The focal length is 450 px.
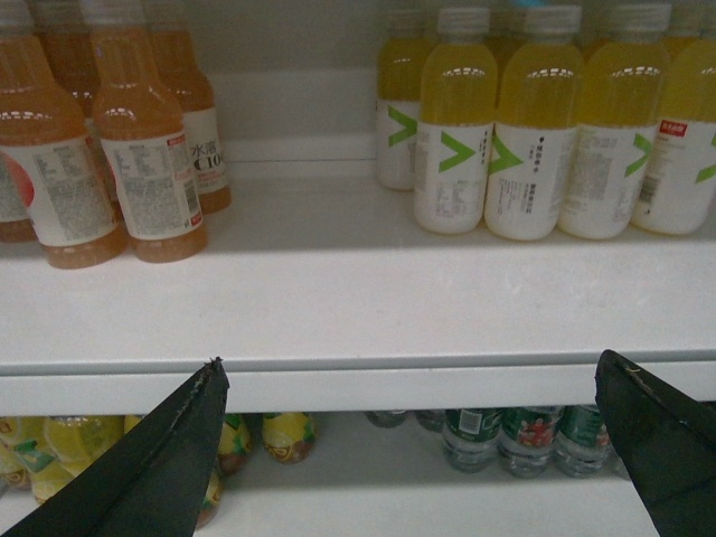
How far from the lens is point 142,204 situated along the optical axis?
35.8 cm

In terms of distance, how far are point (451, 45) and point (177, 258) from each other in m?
0.289

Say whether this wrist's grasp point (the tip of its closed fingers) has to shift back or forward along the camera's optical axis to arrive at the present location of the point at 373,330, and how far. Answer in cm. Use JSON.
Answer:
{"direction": "forward", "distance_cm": 20.4}

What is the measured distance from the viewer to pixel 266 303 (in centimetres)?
33.3

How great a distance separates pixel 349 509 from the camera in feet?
1.656

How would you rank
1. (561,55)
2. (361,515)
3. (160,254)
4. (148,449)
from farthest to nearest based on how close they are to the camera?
(361,515), (160,254), (561,55), (148,449)

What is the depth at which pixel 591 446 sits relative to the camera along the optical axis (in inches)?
19.68

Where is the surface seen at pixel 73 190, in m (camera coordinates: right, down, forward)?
(-0.231, -0.072, 0.352)

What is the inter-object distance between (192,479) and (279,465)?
1.675 ft

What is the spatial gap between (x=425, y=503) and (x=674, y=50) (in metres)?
0.506

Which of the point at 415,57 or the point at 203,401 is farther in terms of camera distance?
the point at 415,57

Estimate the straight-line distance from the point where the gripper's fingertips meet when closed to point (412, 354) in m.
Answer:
0.185

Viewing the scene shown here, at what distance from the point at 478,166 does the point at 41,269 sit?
38.2cm

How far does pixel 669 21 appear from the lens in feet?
1.206

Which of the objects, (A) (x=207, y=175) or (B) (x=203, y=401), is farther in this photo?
(A) (x=207, y=175)

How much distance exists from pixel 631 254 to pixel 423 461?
34.0 centimetres

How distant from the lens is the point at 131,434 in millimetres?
75

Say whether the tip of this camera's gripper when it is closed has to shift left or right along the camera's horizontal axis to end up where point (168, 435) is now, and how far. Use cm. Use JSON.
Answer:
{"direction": "left", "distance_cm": 4.1}

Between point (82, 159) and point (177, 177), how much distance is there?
0.239 feet

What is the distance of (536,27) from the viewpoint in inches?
13.22

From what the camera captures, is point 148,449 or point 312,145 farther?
point 312,145

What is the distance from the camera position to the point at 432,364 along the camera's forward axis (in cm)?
28.5

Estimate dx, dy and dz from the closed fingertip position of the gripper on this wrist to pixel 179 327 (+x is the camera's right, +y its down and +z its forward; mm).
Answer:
(-137, 9, 209)

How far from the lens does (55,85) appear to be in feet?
1.107

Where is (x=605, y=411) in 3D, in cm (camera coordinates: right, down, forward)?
(5.3, 2.9, 9.8)

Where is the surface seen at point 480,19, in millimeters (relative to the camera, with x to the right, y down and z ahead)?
(89, -204, 344)

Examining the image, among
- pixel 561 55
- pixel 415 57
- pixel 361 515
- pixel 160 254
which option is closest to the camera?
pixel 561 55
